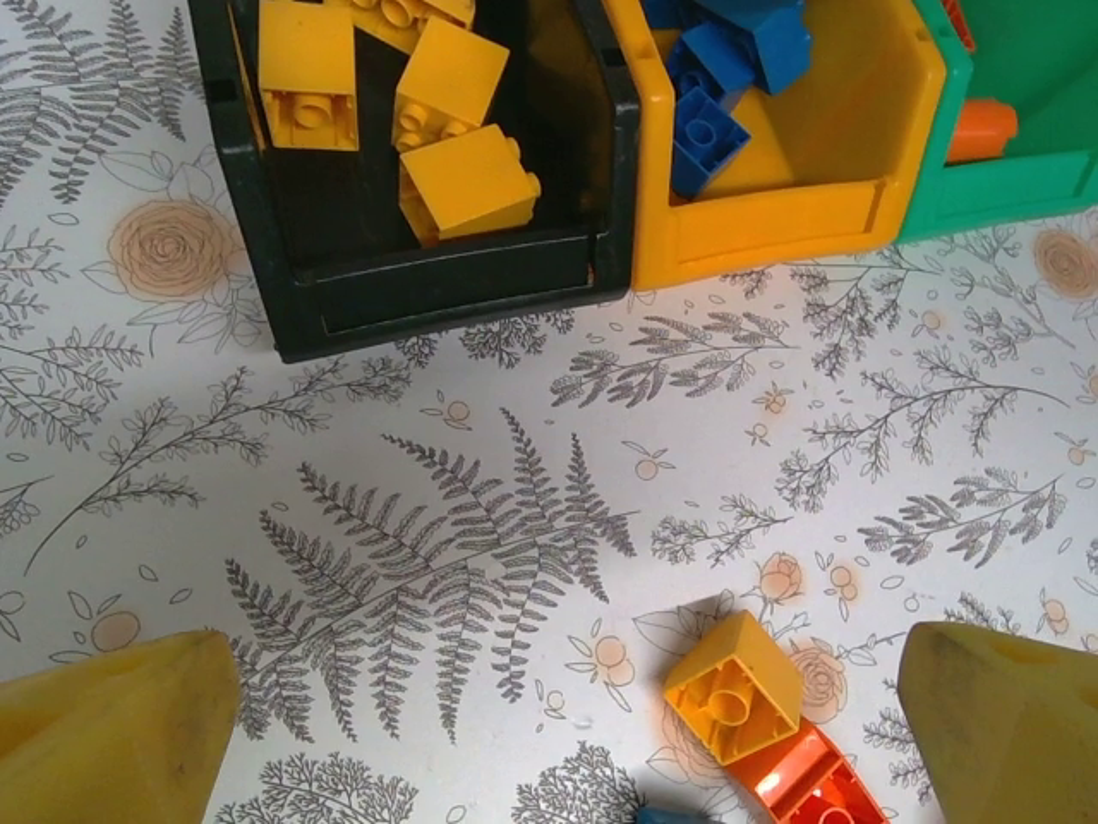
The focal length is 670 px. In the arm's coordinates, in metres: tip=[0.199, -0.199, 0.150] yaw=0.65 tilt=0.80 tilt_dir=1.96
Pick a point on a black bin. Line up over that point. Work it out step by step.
Black bin: at (345, 275)
Going straight down, the gripper lands at: (460, 644)
Error right in the image ~ -0.043 m
Error up in the image ~ 0.105 m
Image right, in the arm's axes = (cos(yaw), sin(yaw)) = (cos(0.65), sin(0.65)) = (0.796, 0.605)
Image up, in the arm's axes = (-sin(yaw), cos(yaw)) = (-0.605, 0.796)
Move = error right * image right + error up * image up = -0.043 * (0.796, 0.605) + 0.105 * (-0.605, 0.796) = (-0.098, 0.058) m
New position = tip + move = (0.199, -0.199) + (-0.098, 0.058) = (0.101, -0.141) m
Distance to move = sqrt((-0.098)**2 + 0.058**2) = 0.114 m
Already lined up (within 0.02 m)? 0.114 >= 0.02, so no
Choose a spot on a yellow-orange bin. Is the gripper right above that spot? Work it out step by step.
Yellow-orange bin: at (826, 205)
Going straight down, the gripper lands at: (460, 644)
Error right in the image ~ 0.128 m
Error up in the image ~ 0.155 m
Image right, in the arm's axes = (cos(yaw), sin(yaw)) = (cos(0.65), sin(0.65)) = (0.796, 0.605)
Image up, in the arm's axes = (-sin(yaw), cos(yaw)) = (-0.605, 0.796)
Move = error right * image right + error up * image up = 0.128 * (0.796, 0.605) + 0.155 * (-0.605, 0.796) = (0.008, 0.201) m
New position = tip + move = (0.199, -0.199) + (0.008, 0.201) = (0.207, 0.002) m
Distance to move = sqrt(0.008**2 + 0.201**2) = 0.201 m
Lined up (within 0.02 m)? 0.201 >= 0.02, so no
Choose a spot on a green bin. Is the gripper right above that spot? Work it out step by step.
Green bin: at (1035, 60)
Going straight down, the gripper lands at: (460, 644)
Error right in the image ~ 0.254 m
Error up in the image ~ 0.254 m
Image right, in the arm's axes = (cos(yaw), sin(yaw)) = (cos(0.65), sin(0.65)) = (0.796, 0.605)
Image up, in the arm's axes = (-sin(yaw), cos(yaw)) = (-0.605, 0.796)
Move = error right * image right + error up * image up = 0.254 * (0.796, 0.605) + 0.254 * (-0.605, 0.796) = (0.049, 0.356) m
New position = tip + move = (0.199, -0.199) + (0.049, 0.356) = (0.248, 0.157) m
Distance to move = sqrt(0.049**2 + 0.356**2) = 0.359 m
Lined up (within 0.02 m)? 0.359 >= 0.02, so no
